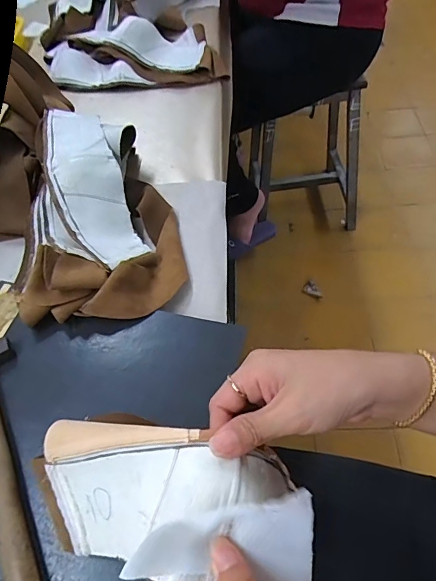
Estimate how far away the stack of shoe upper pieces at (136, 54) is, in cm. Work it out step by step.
Edge pixels: (47, 64), (217, 54)
Actual size ≈ 31.4 cm
Apparent size = √((217 − 47)² + (64 − 54)²) = 170 px
Focal length ≈ 420 px
Depth = focal length × actual size / apparent size = 420 × 31.4 / 170 = 77.6 cm
